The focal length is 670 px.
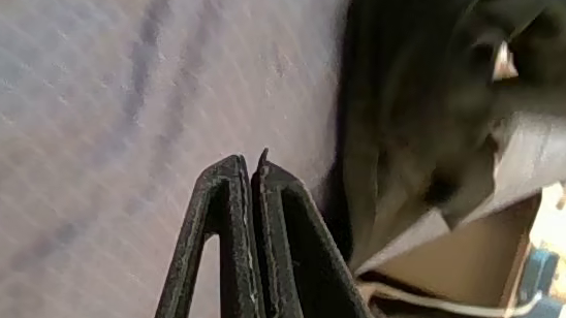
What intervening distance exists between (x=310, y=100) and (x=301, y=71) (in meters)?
0.018

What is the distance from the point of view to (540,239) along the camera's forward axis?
1335mm

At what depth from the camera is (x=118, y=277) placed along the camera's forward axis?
0.764ft

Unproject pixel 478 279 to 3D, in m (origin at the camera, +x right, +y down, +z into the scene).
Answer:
(0.374, 0.238, 1.370)

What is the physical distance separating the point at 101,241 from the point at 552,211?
4.075 feet

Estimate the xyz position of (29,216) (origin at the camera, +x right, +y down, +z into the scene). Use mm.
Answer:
(-74, 17, 187)

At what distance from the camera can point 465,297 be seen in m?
1.391

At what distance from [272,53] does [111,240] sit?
99mm

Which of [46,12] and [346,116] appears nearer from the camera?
[46,12]

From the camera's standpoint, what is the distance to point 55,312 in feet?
0.692

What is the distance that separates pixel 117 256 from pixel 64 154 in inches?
2.05

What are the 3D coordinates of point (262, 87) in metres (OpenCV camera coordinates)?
(-0.010, -0.028, 0.271)

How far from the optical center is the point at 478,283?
4.502ft

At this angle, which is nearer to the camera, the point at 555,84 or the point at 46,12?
the point at 46,12

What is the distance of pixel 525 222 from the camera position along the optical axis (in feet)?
4.277

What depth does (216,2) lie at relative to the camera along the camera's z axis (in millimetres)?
234

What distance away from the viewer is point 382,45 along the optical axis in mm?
337

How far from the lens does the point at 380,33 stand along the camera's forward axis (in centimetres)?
33.4

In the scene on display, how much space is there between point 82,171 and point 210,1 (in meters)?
0.075

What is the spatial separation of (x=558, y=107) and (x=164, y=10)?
0.741 feet
